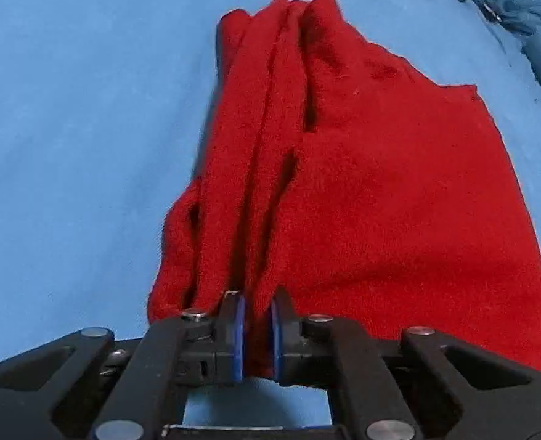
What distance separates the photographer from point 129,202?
15.7cm

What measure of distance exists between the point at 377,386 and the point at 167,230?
0.10 metres

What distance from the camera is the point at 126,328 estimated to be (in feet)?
0.43

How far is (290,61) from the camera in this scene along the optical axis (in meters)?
0.23

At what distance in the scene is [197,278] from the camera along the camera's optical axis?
0.500 feet

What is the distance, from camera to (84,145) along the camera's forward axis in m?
0.16

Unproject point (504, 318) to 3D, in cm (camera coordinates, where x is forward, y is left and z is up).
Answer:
(18.5, -10.7, -4.6)

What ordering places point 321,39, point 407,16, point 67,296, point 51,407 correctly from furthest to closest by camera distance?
1. point 407,16
2. point 321,39
3. point 67,296
4. point 51,407

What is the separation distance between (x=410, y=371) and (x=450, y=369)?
1.2 cm

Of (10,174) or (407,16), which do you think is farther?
(407,16)

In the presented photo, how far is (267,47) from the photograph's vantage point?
0.23 meters

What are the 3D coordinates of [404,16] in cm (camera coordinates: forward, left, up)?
(53.6, -17.8, 26.5)

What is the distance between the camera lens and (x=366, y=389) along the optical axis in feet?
0.24

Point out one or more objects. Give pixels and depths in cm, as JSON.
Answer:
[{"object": "red knit garment", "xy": [358, 188], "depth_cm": 18.6}]

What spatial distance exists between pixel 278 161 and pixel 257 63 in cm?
6.8

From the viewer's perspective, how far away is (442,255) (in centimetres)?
18.4

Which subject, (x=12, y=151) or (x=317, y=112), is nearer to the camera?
(x=12, y=151)

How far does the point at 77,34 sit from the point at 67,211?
0.10 metres
